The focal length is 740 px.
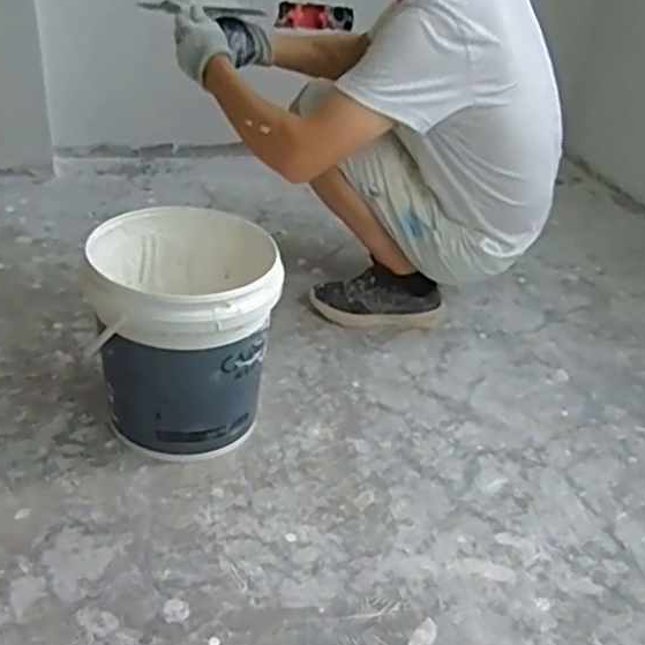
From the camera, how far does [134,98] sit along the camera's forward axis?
223.1cm

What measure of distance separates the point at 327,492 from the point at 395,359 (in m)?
0.43

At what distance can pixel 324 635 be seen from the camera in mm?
974

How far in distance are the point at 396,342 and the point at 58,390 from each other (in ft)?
2.31

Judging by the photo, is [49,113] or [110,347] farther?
[49,113]

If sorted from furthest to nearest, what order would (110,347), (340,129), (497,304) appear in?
1. (497,304)
2. (340,129)
3. (110,347)

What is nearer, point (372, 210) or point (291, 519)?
point (291, 519)

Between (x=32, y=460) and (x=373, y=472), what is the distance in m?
0.57

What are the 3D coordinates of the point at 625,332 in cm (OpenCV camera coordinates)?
(70.9, 3.2, 178.2)

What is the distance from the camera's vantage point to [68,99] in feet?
7.19

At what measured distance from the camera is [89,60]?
7.100 ft

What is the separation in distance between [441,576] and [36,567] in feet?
1.94

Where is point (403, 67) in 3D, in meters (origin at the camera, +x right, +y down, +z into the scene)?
(0.124, -0.392, 1.226)

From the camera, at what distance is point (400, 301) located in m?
1.63

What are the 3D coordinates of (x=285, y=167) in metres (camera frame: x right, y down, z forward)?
(-0.064, -0.254, 1.289)

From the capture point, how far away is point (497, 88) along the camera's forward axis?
1.28m

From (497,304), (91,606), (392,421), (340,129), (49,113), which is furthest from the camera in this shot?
(49,113)

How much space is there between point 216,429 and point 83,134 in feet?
4.50

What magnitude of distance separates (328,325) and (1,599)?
2.956 ft

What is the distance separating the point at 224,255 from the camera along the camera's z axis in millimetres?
1296

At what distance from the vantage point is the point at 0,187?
199.7cm

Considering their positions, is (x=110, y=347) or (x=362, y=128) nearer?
(x=110, y=347)

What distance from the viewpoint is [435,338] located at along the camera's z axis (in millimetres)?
1640
